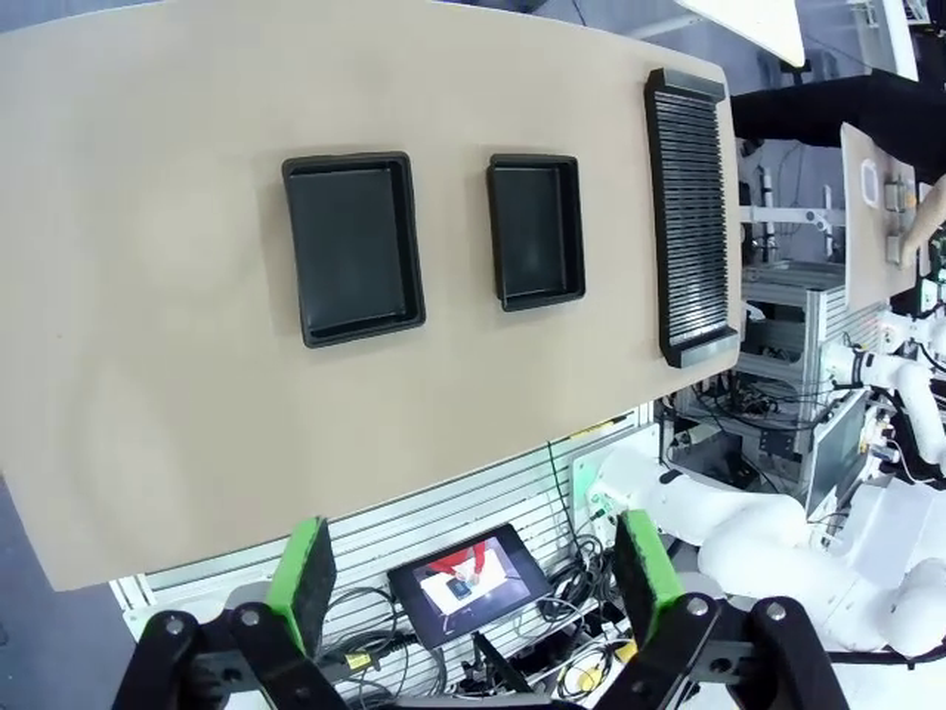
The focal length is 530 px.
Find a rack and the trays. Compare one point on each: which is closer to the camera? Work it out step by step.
Rack: pixel (693, 215), depth ≈ 81.7 cm
Trays: pixel (352, 249), depth ≈ 55.6 cm
Depths: 55.6 < 81.7
Answer: trays
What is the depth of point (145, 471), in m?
0.479
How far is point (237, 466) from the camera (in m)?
0.533
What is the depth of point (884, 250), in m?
1.532
